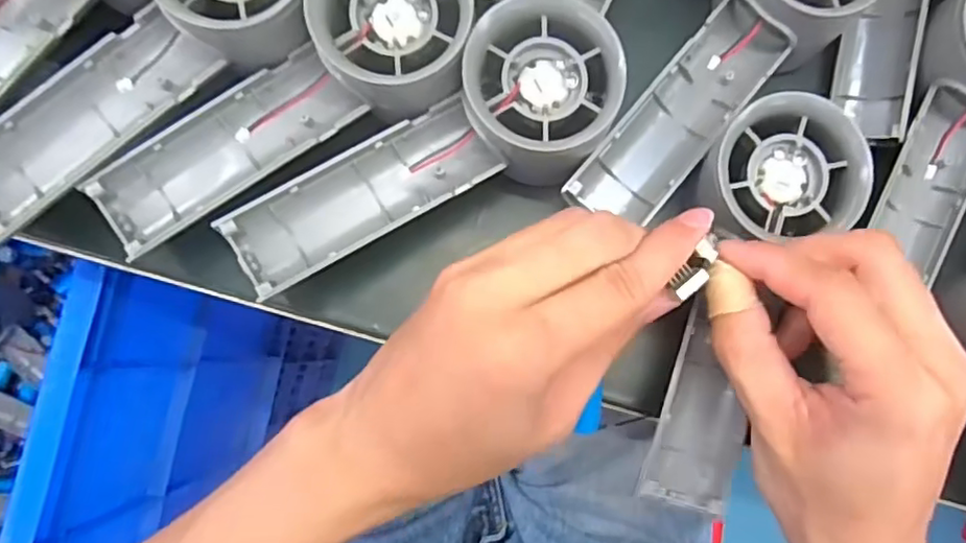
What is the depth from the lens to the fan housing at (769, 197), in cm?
25.1
